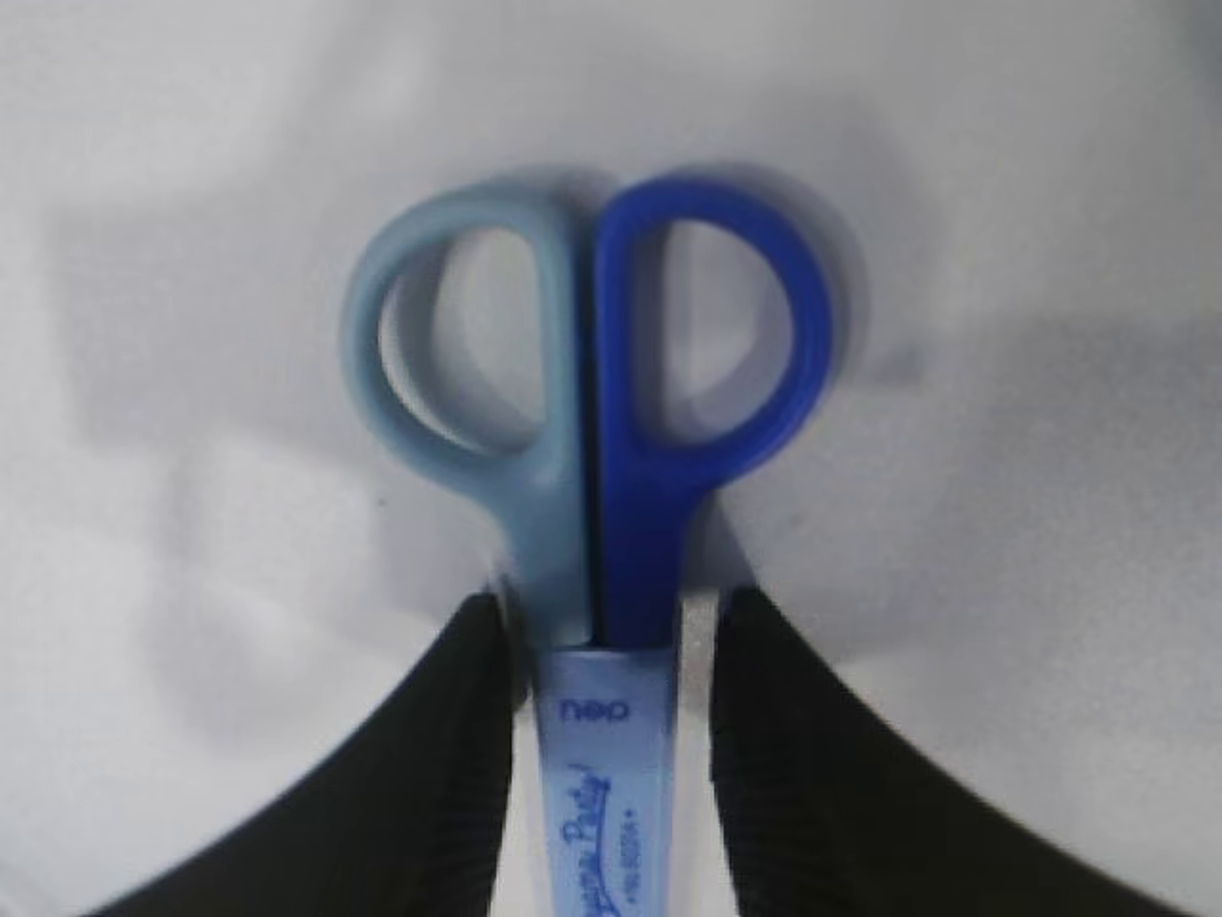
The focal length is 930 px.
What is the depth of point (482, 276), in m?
0.104
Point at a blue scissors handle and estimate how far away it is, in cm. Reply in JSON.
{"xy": [655, 482], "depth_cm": 10.6}
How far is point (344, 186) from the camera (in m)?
0.102
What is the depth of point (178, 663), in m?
0.127
